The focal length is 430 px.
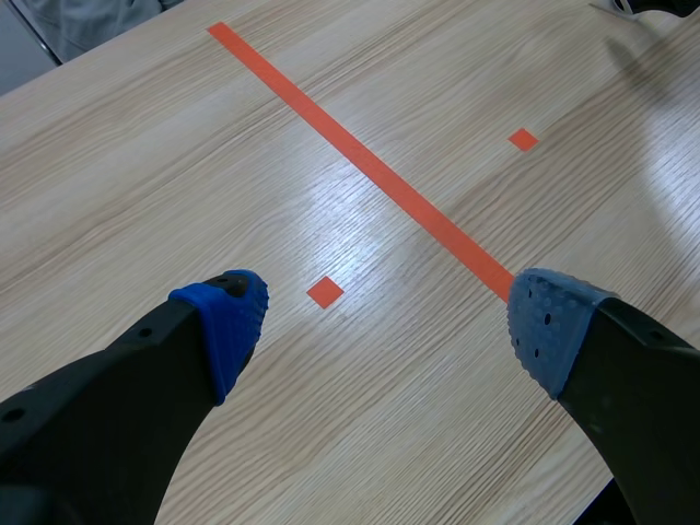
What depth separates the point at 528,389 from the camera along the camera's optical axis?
0.281 m

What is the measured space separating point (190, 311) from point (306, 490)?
213 mm

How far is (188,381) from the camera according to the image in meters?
0.094

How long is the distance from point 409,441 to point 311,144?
0.847 ft

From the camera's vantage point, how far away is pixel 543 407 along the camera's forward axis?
0.905ft

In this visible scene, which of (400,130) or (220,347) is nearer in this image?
(220,347)

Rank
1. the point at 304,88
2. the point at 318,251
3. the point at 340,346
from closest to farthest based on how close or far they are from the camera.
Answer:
the point at 340,346, the point at 318,251, the point at 304,88

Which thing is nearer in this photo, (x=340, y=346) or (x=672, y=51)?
(x=340, y=346)

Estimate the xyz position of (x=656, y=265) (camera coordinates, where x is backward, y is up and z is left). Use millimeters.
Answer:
(-312, 4, -222)

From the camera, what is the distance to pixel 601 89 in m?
0.389

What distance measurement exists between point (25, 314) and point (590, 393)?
386 mm

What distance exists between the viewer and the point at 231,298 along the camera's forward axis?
104 millimetres

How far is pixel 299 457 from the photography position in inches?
10.74

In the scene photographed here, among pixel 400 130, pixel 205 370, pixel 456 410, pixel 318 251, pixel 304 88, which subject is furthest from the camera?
pixel 304 88

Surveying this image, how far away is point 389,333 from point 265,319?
91 mm

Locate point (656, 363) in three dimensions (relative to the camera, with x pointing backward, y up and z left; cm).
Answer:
(-7.8, -1.7, -5.5)

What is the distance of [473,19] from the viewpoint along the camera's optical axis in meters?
0.443

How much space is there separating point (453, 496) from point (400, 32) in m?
0.425

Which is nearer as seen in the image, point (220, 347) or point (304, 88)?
point (220, 347)

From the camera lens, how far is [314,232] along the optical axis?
1.128 ft

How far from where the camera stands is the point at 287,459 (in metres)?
0.273

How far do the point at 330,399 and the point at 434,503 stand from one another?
0.293ft

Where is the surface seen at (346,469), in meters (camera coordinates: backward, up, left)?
(-0.268, -0.125, 0.005)
